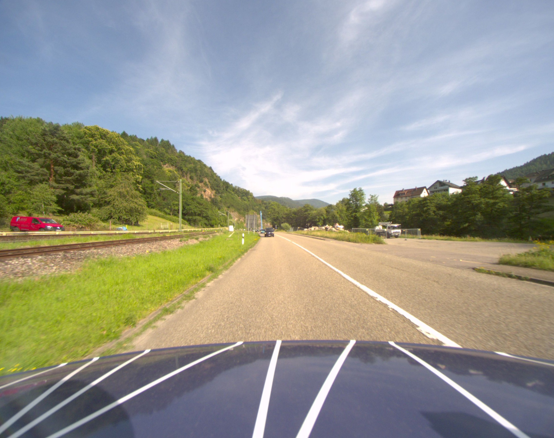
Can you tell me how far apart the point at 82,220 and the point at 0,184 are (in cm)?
825

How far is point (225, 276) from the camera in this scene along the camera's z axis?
817 cm

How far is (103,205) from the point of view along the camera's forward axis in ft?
186

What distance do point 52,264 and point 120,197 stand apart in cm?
5475

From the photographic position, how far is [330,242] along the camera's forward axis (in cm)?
2545

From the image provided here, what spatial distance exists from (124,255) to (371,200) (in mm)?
61321

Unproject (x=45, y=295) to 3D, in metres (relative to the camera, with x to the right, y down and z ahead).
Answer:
(-5.38, 1.78, 5.06)

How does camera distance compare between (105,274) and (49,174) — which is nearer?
(105,274)

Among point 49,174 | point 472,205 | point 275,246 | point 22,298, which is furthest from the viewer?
point 472,205

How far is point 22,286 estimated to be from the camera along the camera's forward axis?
5.02 meters

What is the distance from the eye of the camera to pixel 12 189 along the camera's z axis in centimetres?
3403

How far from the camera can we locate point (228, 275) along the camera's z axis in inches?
327

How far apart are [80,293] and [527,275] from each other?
12090 millimetres

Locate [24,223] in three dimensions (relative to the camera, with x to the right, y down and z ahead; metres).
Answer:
(-28.48, 0.54, 25.00)

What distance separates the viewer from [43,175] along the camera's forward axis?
39.2 meters

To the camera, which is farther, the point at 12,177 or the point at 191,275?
the point at 12,177

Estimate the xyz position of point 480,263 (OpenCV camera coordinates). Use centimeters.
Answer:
(936, 206, 981)

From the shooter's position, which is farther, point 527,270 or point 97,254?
point 97,254

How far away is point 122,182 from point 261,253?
58722mm

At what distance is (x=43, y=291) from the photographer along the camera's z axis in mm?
5155

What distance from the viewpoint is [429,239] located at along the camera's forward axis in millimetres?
38937

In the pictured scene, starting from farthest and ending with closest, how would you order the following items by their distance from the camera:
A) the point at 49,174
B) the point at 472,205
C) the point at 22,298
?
the point at 472,205
the point at 49,174
the point at 22,298

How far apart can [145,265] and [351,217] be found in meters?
66.9
